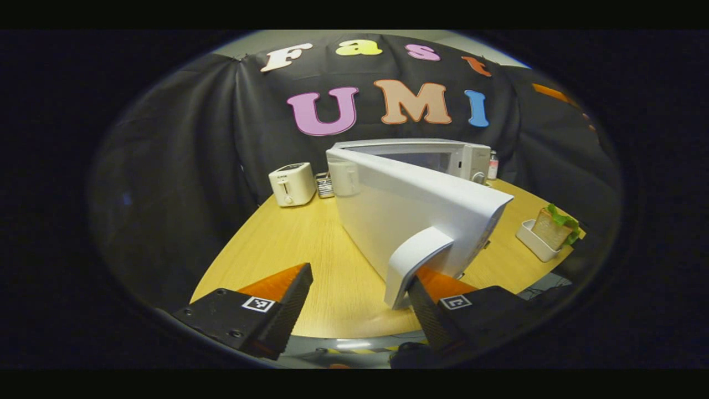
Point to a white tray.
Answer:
(532,239)

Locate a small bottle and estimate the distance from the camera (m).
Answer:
(492,165), 0.633 m

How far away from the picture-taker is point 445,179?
0.405 feet

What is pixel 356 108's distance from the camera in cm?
65.1

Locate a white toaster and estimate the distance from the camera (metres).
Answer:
(292, 184), 0.559 metres

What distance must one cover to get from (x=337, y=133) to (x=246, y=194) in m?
0.567

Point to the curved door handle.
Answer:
(416, 258)

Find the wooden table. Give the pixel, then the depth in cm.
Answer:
(288, 244), 38.5 cm

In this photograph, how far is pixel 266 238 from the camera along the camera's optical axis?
41.6cm

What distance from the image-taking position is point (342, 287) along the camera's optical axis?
0.258 metres

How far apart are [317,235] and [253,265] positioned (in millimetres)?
172

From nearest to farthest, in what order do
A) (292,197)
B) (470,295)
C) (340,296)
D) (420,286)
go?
(470,295) → (420,286) → (340,296) → (292,197)

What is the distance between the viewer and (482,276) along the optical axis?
0.230 m

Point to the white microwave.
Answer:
(468, 158)

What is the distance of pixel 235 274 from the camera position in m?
0.284

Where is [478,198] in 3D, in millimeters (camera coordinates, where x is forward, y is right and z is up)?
(89, 76, 3)

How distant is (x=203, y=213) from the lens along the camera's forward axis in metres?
0.529

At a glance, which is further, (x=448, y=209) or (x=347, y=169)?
(x=347, y=169)

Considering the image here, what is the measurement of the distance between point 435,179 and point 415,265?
7.3 cm

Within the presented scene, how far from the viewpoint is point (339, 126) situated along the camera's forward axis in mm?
691

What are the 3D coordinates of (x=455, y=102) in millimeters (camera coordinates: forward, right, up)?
(619, 485, 553)

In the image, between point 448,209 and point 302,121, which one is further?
point 302,121

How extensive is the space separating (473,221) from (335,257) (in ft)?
0.943
